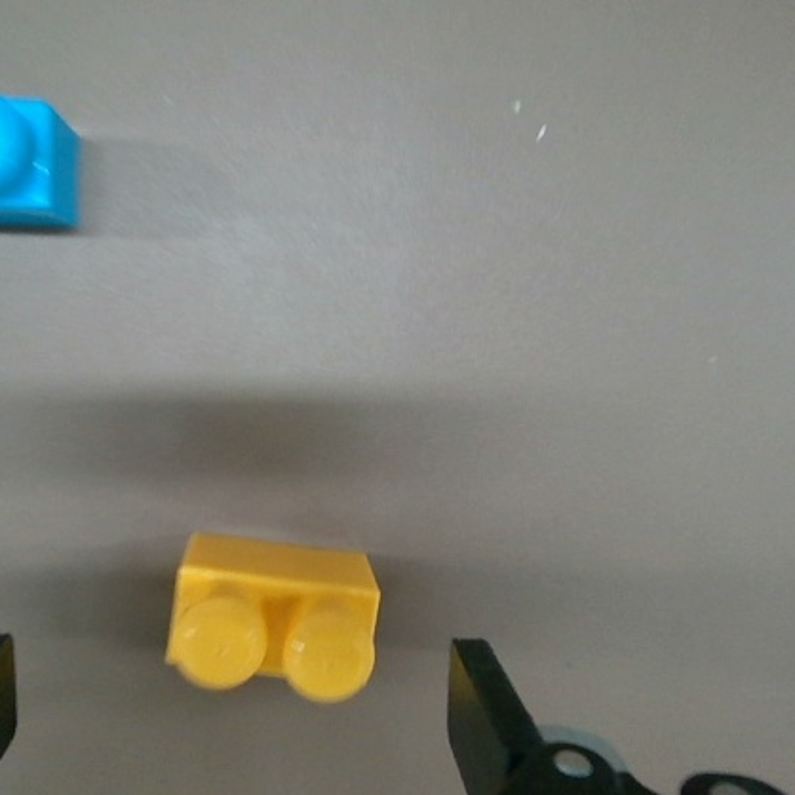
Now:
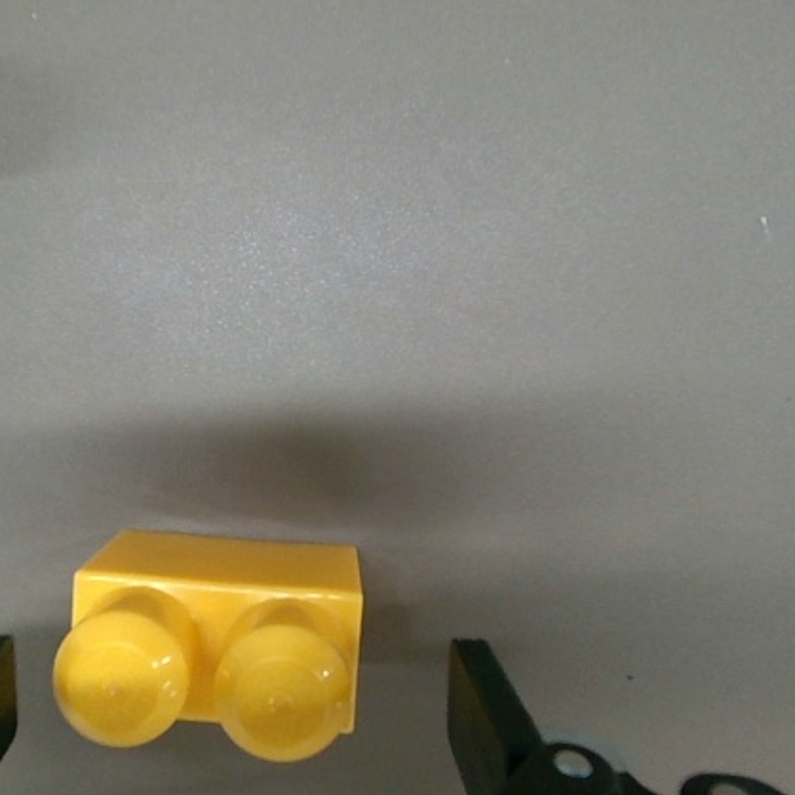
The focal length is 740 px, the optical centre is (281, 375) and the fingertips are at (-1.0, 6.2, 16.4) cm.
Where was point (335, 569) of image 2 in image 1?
[358, 574]
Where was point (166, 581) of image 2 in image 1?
[243, 576]
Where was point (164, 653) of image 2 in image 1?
[252, 628]
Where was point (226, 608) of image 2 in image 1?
[286, 597]
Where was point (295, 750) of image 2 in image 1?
[334, 697]
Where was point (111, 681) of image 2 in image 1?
[217, 645]
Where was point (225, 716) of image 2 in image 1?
[289, 671]
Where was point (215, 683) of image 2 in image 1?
[284, 650]
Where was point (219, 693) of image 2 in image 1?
[287, 656]
